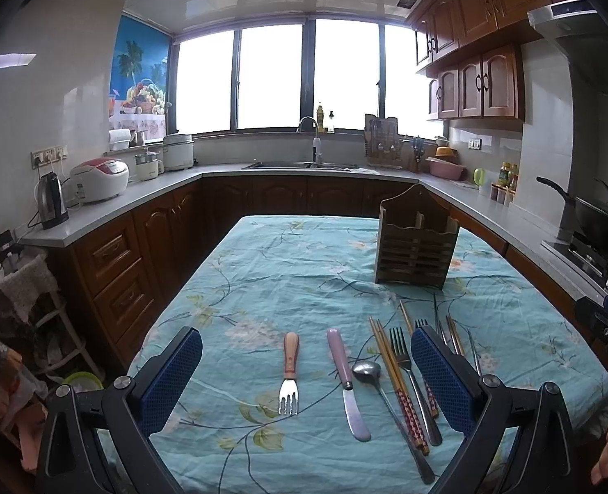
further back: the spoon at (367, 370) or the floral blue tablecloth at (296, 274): The floral blue tablecloth.
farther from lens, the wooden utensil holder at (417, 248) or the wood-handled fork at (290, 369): The wooden utensil holder.
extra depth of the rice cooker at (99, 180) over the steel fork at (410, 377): 62 cm.
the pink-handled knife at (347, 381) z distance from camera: 26 cm.
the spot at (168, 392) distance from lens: 7 cm.
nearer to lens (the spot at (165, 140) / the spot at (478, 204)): The spot at (478, 204).
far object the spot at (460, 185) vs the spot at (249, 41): The spot at (249, 41).
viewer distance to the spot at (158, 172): 164 cm.
